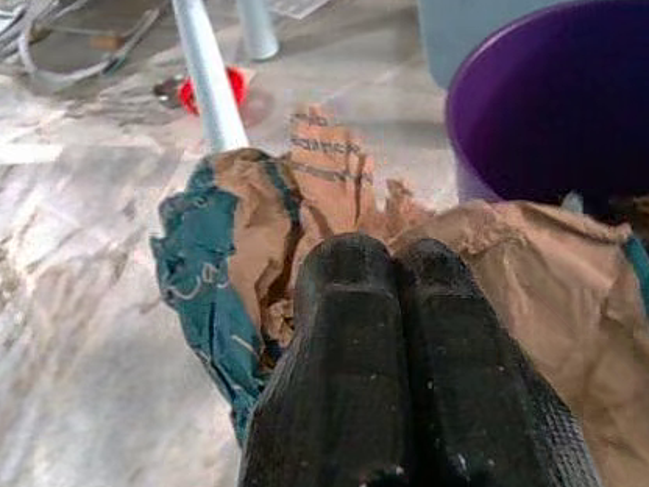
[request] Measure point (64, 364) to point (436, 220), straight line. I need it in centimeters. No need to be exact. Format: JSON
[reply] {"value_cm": 107}
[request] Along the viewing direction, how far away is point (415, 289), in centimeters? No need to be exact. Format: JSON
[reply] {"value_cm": 8}
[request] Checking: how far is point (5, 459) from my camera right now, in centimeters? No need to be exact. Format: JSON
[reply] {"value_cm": 98}
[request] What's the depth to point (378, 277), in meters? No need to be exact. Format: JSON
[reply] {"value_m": 0.08}
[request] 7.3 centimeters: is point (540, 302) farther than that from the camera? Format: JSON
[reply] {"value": true}
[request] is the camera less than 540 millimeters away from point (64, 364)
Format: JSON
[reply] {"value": false}
